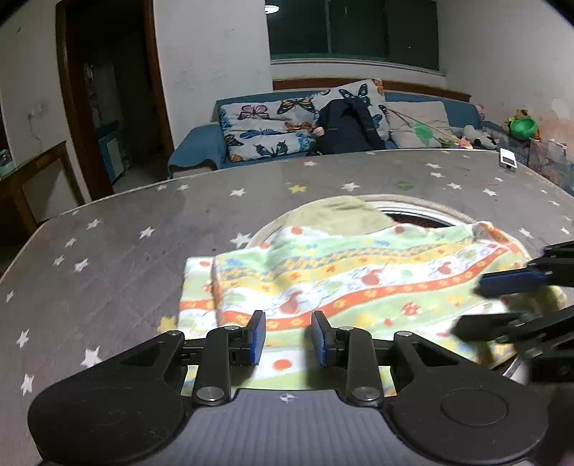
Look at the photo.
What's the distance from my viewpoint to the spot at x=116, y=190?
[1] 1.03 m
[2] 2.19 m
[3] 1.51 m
2
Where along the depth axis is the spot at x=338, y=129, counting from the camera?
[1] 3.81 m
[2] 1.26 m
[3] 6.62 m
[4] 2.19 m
2
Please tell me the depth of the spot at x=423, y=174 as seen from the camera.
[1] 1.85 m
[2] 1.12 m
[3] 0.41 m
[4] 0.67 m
3
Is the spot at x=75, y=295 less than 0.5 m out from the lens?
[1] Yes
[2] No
1
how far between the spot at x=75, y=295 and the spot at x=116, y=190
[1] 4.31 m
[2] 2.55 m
2
